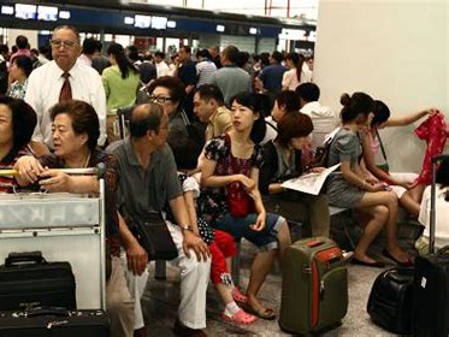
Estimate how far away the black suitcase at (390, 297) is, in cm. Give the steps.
Edges: (398, 266), (393, 333)
True span ≈ 38.7 cm
Span in the image = √((398 − 393)² + (333 − 266)²) = 67 px
Focal length ≈ 720 px
Depth = focal length × true span ÷ span in the image = 720 × 38.7 ÷ 67 = 415.9 cm
